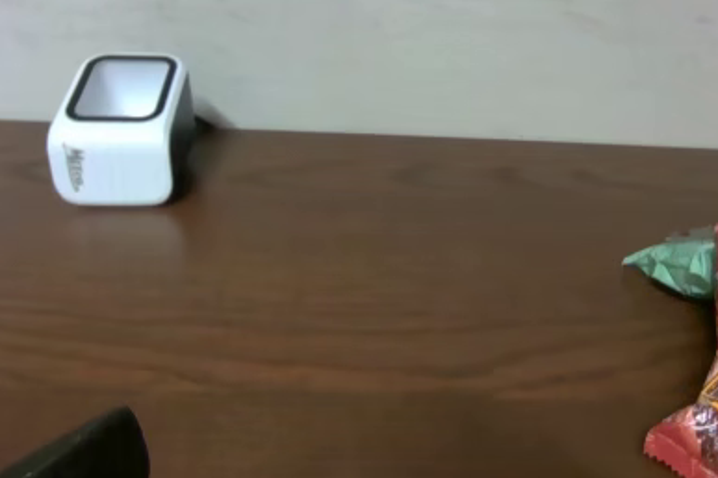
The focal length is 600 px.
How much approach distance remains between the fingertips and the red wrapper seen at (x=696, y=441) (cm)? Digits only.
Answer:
14.2
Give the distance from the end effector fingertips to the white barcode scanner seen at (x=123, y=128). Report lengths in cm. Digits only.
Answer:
41.0
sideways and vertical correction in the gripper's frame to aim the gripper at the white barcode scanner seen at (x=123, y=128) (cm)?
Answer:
left: 22.0; down: 4.2
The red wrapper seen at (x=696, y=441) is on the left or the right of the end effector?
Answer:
right
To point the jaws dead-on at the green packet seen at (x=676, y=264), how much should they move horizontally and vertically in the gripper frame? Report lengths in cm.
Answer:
right: 16.1; down: 11.5
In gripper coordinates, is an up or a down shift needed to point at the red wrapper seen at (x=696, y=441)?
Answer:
down
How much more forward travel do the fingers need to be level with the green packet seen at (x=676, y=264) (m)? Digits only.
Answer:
0.279
